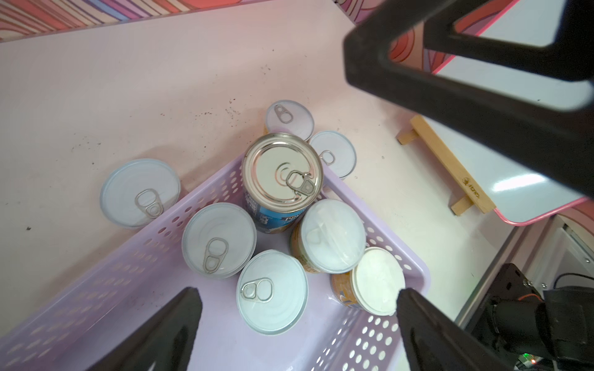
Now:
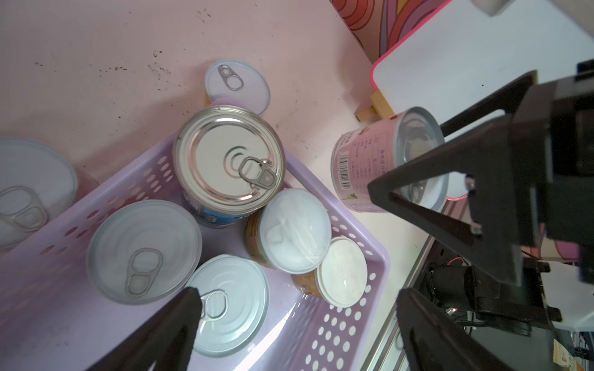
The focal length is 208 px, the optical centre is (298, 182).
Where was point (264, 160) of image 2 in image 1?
[305, 173]
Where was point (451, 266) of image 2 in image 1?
[520, 302]
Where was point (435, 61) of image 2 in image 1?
[478, 82]
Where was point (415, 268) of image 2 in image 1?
[473, 299]
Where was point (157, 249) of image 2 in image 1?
[225, 239]
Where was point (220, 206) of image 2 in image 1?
[271, 206]
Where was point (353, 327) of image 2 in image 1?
[389, 338]
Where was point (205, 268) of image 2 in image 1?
[257, 259]
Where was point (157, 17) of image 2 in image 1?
[233, 75]
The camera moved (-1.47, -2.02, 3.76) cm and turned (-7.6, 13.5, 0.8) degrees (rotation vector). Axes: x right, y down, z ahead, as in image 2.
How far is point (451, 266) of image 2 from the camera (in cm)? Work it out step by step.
Match in image 1: (520, 302)
Lens distortion: small, but non-square pixels can throw off triangulation
Estimated depth ≈ 34.4 cm
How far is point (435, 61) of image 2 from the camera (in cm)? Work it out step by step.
Match in image 1: (478, 82)
Lens distortion: small, but non-square pixels can throw off triangulation
Estimated depth ≈ 33.4 cm
